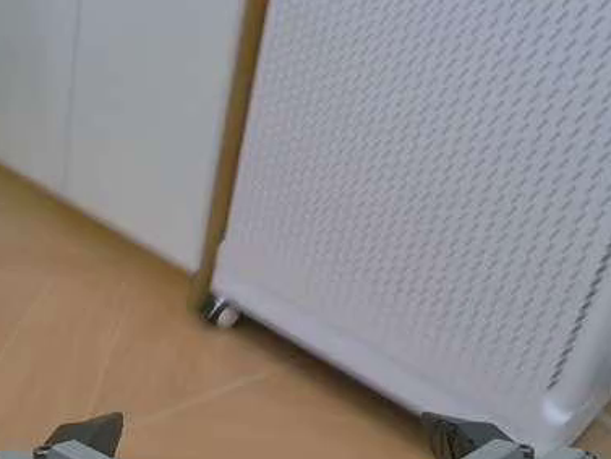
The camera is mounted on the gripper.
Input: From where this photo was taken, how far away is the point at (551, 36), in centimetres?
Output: Roughly 68.5 cm
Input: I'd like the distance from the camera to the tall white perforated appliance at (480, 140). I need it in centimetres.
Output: Roughly 74.0 cm
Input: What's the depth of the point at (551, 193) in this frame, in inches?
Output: Roughly 27.6 in
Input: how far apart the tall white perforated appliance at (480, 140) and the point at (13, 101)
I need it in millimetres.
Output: Roughly 1014 mm
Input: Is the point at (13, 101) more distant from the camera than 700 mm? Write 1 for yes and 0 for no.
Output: 1
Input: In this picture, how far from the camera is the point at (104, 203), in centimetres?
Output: Roughly 116.5 cm
